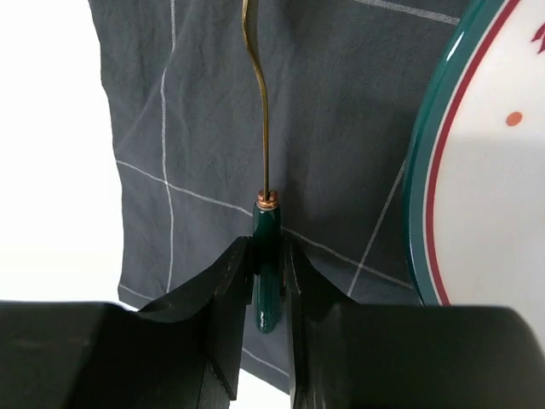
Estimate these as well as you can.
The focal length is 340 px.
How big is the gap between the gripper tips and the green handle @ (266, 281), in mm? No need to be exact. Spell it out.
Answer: Sixteen millimetres.
